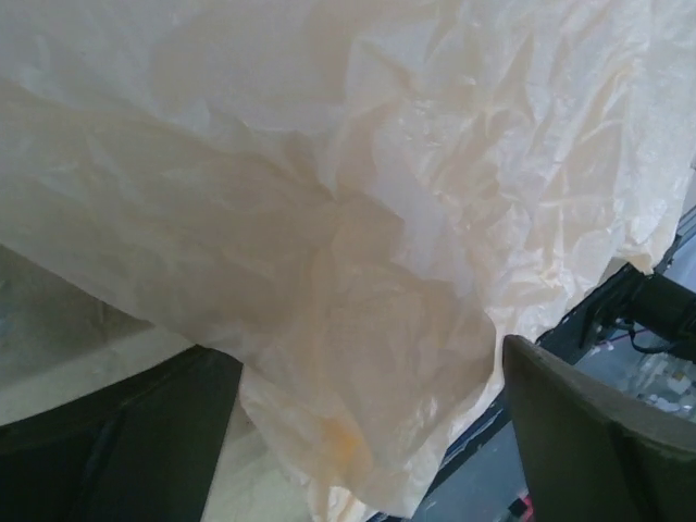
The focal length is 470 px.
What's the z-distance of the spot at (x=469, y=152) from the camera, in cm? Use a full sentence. From where the picture was taken, the spot at (x=469, y=152) is about 16.7 centimetres away.
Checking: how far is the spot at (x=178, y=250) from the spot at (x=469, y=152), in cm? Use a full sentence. The spot at (x=469, y=152) lies at a distance from the spot at (x=178, y=250) of about 10.4 centimetres.
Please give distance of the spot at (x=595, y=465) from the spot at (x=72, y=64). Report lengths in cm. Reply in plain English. Straight-line distance, the spot at (x=595, y=465) to the spot at (x=72, y=64): 12.9 centimetres.
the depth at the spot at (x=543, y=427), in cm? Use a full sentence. Relative to the camera, the spot at (x=543, y=427) sits at a depth of 10.4 centimetres.
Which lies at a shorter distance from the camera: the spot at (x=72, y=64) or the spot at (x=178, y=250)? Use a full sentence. Looking at the spot at (x=72, y=64) and the spot at (x=178, y=250), what sits nearer the lens is the spot at (x=72, y=64).
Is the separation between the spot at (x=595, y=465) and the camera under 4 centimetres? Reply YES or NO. NO
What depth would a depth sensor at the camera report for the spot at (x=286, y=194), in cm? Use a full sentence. As far as I can tell, the spot at (x=286, y=194) is 13.4 centimetres from the camera.
